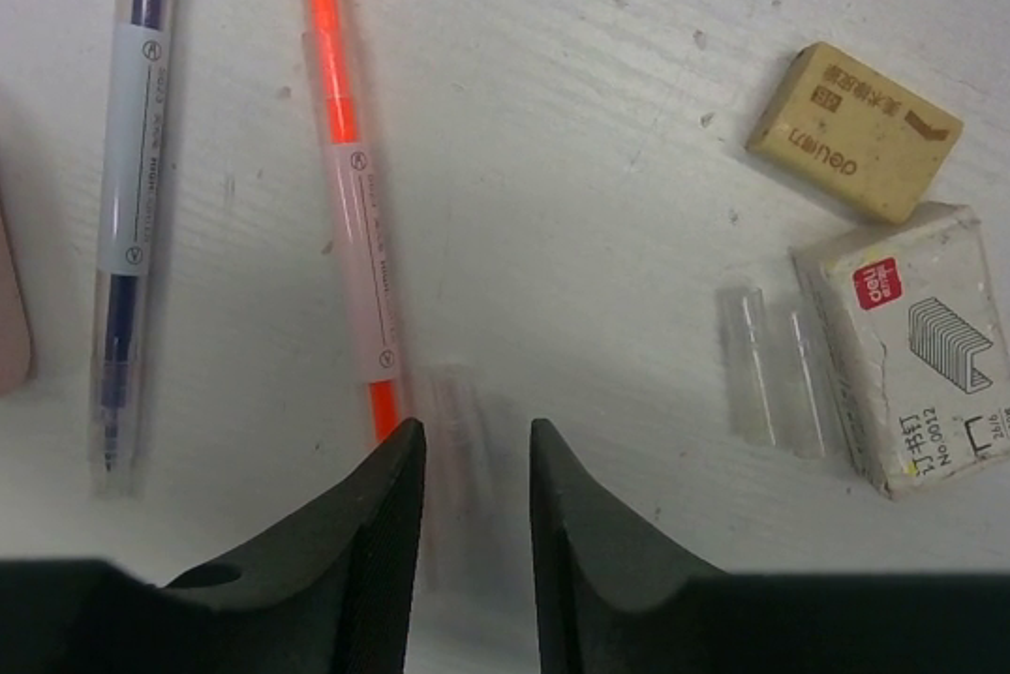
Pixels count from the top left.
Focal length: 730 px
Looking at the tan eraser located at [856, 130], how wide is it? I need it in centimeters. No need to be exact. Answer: About 2 centimeters
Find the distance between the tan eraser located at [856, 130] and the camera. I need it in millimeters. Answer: About 135 millimeters
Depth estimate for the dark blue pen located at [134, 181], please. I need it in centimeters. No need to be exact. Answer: About 14 centimeters
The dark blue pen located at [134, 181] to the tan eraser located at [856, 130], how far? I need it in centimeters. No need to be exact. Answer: About 14 centimeters
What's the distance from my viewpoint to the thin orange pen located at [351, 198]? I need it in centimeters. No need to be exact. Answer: About 15 centimeters
